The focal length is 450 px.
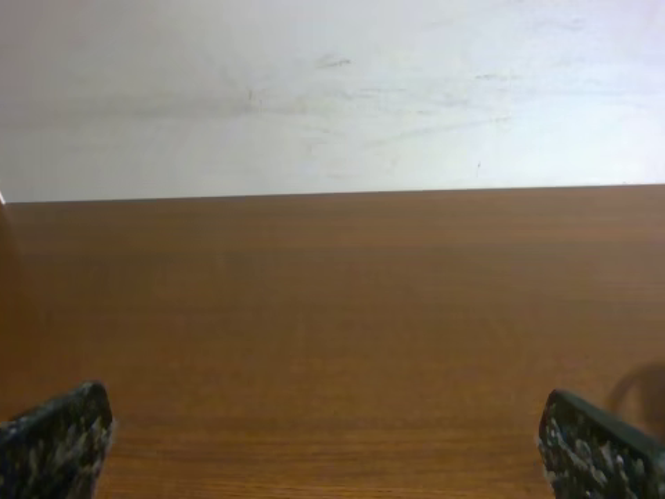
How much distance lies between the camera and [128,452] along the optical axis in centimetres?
28.9

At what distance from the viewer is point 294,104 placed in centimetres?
57.9

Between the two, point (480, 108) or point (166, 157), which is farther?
point (166, 157)

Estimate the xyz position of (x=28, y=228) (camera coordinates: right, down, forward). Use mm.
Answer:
(-408, -29, 601)

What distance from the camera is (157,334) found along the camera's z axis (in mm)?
390

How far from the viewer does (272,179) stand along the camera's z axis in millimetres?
632

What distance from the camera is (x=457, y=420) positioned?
29.4 centimetres

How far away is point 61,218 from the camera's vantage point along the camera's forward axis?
2.036 feet

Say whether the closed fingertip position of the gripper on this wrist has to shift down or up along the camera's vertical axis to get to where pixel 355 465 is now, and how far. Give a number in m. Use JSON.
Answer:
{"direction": "down", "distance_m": 0.097}

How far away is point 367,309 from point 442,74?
0.320m

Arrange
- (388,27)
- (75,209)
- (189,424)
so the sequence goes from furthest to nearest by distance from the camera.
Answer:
(75,209)
(388,27)
(189,424)

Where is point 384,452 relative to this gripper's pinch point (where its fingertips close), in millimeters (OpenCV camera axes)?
(33, 92, 182)

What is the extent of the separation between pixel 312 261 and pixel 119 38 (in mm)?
374

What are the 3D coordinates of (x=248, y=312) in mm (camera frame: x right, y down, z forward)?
(-76, 57, 409)

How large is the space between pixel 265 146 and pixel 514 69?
32.7 cm

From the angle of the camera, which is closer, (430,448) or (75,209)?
(430,448)

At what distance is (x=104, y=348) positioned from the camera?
1.241 feet

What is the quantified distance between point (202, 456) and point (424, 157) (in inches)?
17.86

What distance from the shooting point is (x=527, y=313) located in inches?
15.06

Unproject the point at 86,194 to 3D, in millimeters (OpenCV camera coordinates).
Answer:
(-367, -82, 670)

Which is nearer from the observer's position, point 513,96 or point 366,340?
point 366,340

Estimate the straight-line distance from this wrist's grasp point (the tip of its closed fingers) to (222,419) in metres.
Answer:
0.240

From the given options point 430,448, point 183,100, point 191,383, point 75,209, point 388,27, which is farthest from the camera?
point 75,209

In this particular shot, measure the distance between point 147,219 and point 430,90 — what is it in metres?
0.401

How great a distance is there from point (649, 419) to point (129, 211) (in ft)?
2.014

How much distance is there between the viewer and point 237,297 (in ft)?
1.411

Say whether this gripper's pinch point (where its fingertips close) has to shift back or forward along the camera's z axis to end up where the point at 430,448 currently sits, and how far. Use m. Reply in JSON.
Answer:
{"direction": "forward", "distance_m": 0.183}
